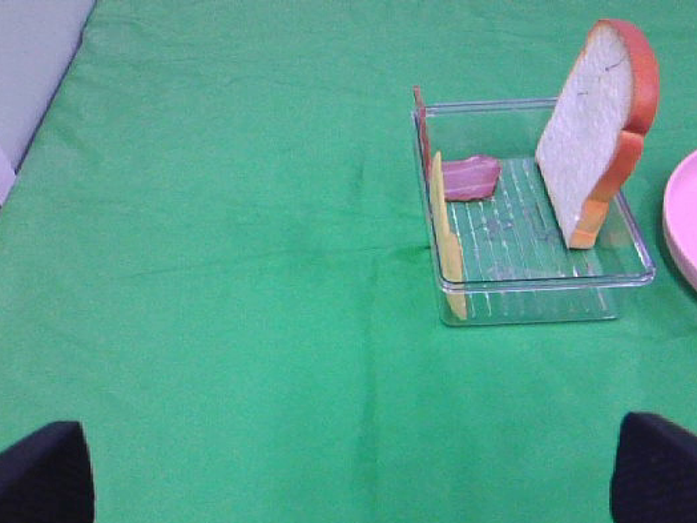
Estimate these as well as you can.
(1) Relative to my gripper, is the bread at (591,140) on the left or the right?
[1] right [2] left
Solution: 1
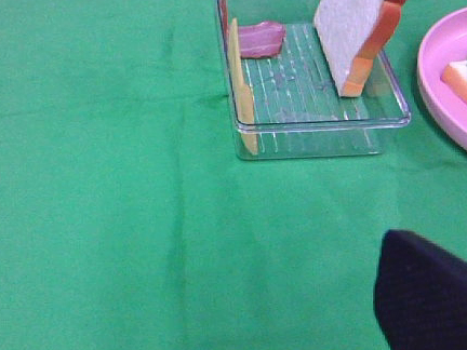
(2) Relative to my gripper, is the bread at (358,11) on the left or the right?
[1] left [2] right
Solution: 2
